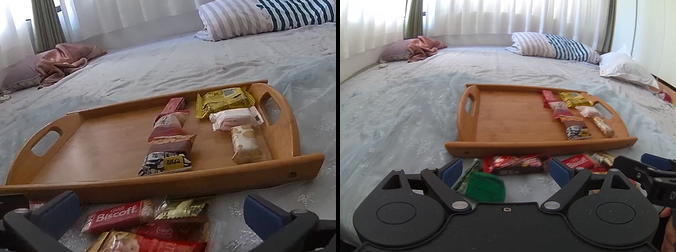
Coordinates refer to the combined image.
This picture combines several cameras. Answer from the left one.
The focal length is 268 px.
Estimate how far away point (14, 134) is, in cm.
49.1
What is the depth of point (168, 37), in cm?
170.7
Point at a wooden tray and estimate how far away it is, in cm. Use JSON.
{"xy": [101, 149], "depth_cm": 36.3}
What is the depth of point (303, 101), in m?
0.351
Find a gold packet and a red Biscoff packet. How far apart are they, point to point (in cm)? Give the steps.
Gold packet: pixel (181, 208), depth ≈ 19.3 cm
Red Biscoff packet: pixel (117, 217), depth ≈ 21.5 cm
Difference in the image plane ≈ 5.4 cm
Depth difference = 21.5 − 19.3 = 2.2 cm
Straight-line distance = √(difference in the image plane² + depth difference²) = √(5.4² + 2.2²) = 5.8 cm
